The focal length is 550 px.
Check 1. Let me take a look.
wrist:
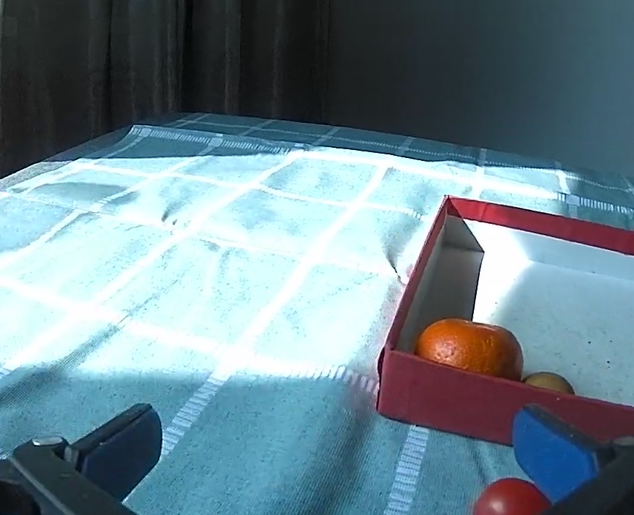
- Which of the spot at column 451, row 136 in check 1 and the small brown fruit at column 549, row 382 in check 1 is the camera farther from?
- The spot at column 451, row 136 in check 1.
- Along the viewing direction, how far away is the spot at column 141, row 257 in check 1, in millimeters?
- About 326 millimetres.
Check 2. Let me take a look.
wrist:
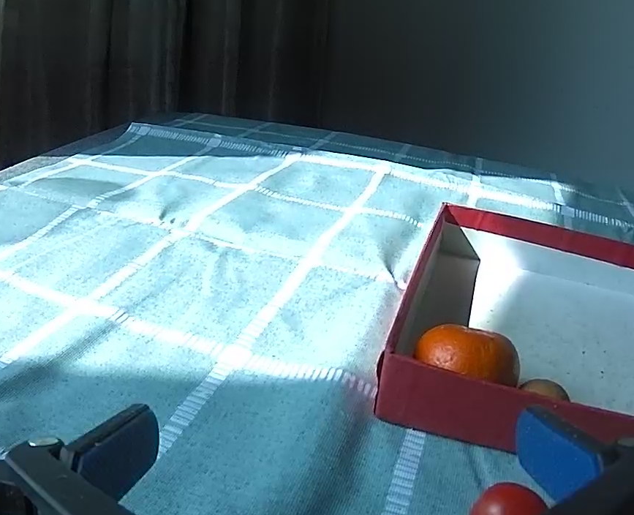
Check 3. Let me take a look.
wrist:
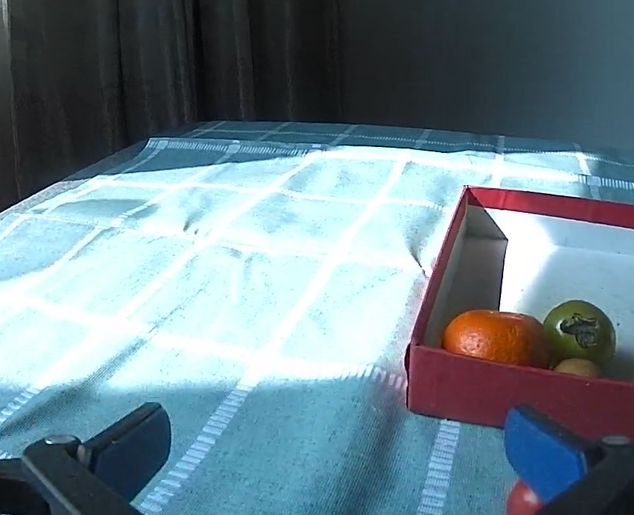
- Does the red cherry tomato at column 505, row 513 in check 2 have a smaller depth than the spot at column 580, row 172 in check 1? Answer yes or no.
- Yes.
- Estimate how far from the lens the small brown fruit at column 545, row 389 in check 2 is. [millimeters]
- About 199 millimetres.
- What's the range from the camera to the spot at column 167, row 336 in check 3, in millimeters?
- About 266 millimetres.
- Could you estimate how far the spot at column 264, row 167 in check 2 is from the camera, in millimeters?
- About 505 millimetres.
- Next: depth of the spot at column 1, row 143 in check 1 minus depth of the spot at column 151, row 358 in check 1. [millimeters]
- About 445 millimetres.
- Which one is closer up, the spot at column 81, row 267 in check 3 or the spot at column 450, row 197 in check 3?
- The spot at column 81, row 267 in check 3.
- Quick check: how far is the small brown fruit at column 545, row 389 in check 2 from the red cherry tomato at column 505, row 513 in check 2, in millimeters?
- About 64 millimetres.
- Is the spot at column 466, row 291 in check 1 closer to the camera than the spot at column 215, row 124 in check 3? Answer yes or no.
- Yes.
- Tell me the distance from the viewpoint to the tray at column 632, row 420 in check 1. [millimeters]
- About 171 millimetres.
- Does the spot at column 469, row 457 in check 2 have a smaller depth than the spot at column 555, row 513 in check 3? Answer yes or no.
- No.
